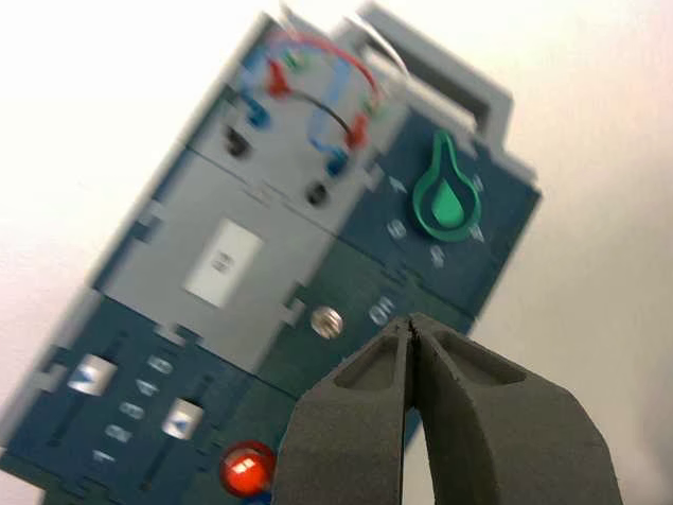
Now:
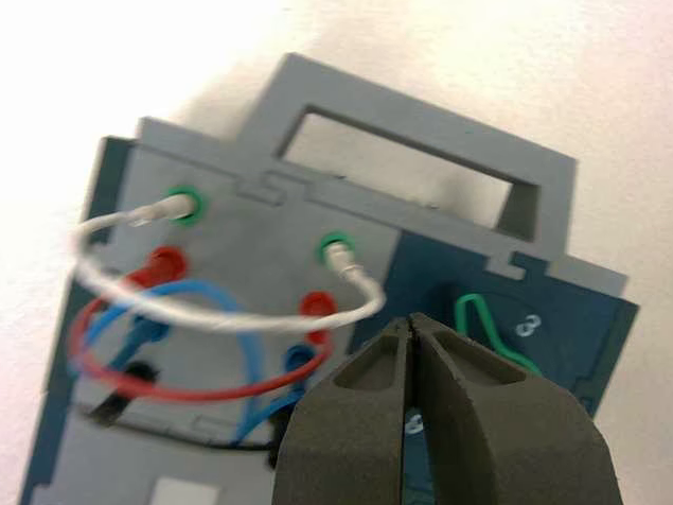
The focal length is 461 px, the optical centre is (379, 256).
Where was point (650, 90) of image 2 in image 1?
[571, 118]
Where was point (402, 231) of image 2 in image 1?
[411, 110]
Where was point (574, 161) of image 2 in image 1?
[512, 99]
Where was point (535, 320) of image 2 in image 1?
[478, 180]
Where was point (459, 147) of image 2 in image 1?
[451, 73]
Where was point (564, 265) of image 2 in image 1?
[500, 154]
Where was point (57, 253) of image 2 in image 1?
[175, 117]
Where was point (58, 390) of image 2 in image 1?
[191, 144]
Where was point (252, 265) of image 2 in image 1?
[325, 103]
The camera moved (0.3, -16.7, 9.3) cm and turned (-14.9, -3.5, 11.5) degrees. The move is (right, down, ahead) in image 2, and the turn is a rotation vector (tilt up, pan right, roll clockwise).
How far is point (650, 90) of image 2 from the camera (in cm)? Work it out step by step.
Match in image 1: (571, 118)
Lens distortion: small
Without the rotation = (571, 118) rotated by (14.9, 3.5, -11.5) degrees = (584, -80)
Shift in y = -80 − 90 = -170 px
Pixels from centre = -80 − 256 = -336 px
Depth = (focal length × move down − pixels from centre × move ahead) ÷ shift = (461 × (-16.7) − (-336) × 9.3) ÷ (-170) = (-7698.7 − (-3124.8)) ÷ (-170) = -4573.9 ÷ (-170) = 26.9 cm
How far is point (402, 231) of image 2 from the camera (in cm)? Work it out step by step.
Match in image 1: (411, 110)
Lens distortion: small
Without the rotation = (411, 110) rotated by (14.9, 3.5, -11.5) degrees = (398, -45)
Shift in y = -45 − 231 = -276 px
Pixels from centre = -45 − 256 = -301 px
Depth = (focal length × move down − pixels from centre × move ahead) ÷ shift = (461 × (-16.7) − (-301) × 9.3) ÷ (-276) = (-7698.7 − (-2799.3)) ÷ (-276) = -4899.4 ÷ (-276) = 17.8 cm
